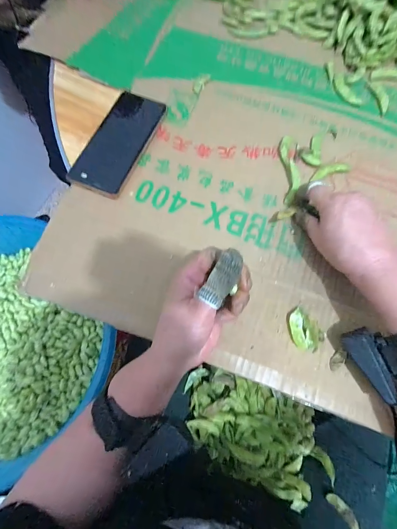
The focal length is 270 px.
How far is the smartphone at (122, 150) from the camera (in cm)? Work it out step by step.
Edge pixels: (145, 97), (90, 190)
Real size across the view ≈ 14.9 cm
Size in the image = √((145 − 90)² + (190 − 97)²) = 108 px
Distance = focal length × real size / size in the image = 270 × 14.9 / 108 = 37.2 cm
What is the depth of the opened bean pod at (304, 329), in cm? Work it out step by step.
Edge pixels: (288, 316), (318, 346)
Real size across the view ≈ 4.8 cm
Size in the image = √((318 − 288)² + (346 − 316)²) = 42 px
Distance = focal length × real size / size in the image = 270 × 4.8 / 42 = 30.9 cm
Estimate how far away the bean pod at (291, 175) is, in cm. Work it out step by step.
Edge pixels: (283, 137), (291, 204)
Real size across the view ≈ 9.2 cm
Size in the image = √((291 − 283)² + (204 − 137)²) = 67 px
Distance = focal length × real size / size in the image = 270 × 9.2 / 67 = 37.1 cm
